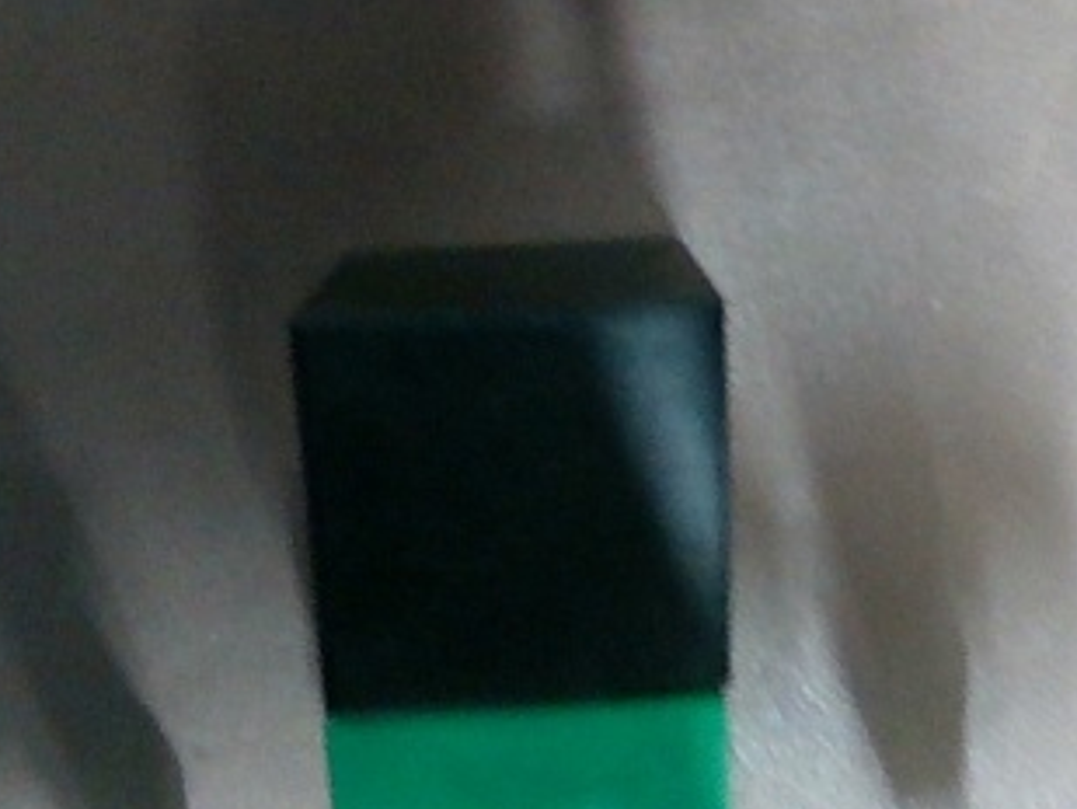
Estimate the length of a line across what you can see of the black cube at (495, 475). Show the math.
Real size ≈ 3.6 cm
Opposite edges: (303, 485), (728, 465)
Apparent size = √((728 - 303)² + (485 - 465)²) = 425 px
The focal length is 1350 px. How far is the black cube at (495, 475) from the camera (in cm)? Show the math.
Depth = focal length · real size / apparent size = 1350 · 3.6 / 425 = 11.4 cm
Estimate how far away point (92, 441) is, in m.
0.143
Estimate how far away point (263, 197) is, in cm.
13.9
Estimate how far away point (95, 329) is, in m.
0.141
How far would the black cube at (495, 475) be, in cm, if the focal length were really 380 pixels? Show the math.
Depth = focal length · real size / apparent size = 380 · 3.6 / 425 = 3.2 cm
